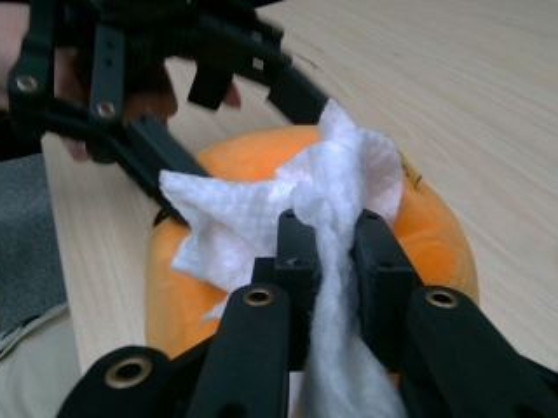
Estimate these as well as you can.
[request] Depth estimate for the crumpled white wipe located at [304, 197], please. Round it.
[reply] 0.10 metres.
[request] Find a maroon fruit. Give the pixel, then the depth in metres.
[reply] Maroon fruit not visible.
